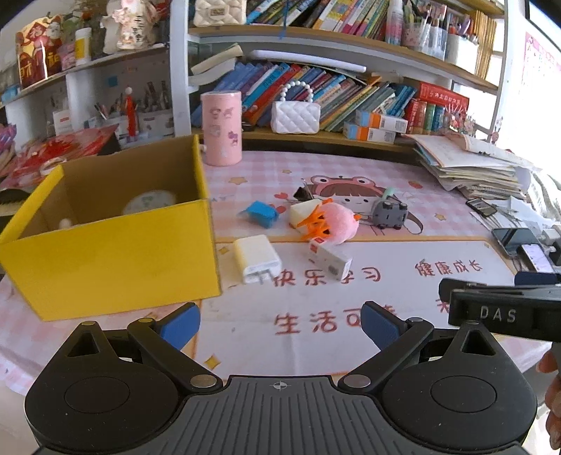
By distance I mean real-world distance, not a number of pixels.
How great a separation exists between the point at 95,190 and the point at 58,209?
7.3 cm

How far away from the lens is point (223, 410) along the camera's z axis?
0.161 feet

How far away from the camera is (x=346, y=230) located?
321 millimetres

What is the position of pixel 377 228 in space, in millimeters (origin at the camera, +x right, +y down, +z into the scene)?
(154, -21, 399)

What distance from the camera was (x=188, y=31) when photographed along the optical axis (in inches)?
17.78

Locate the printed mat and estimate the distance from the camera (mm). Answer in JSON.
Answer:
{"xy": [351, 336], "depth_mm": 245}

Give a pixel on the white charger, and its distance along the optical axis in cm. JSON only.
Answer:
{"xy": [258, 258], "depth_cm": 29.0}

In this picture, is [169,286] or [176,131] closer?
[169,286]

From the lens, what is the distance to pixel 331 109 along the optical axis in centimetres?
65.8

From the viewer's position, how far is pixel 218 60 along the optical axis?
54.2 centimetres

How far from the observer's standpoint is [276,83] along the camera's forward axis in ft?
2.011

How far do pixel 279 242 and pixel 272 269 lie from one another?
0.226 ft

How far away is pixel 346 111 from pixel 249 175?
366mm

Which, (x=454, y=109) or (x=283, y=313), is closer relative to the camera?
(x=283, y=313)

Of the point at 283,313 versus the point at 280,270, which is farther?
the point at 280,270

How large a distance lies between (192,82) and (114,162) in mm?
368

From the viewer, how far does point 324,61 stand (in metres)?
0.561

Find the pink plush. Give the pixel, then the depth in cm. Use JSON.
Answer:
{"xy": [338, 221], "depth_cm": 31.7}

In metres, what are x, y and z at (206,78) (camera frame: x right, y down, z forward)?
(-0.192, -0.419, 0.556)

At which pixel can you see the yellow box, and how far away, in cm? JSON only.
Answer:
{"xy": [116, 259], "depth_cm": 20.3}

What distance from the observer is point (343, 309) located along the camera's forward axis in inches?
10.71
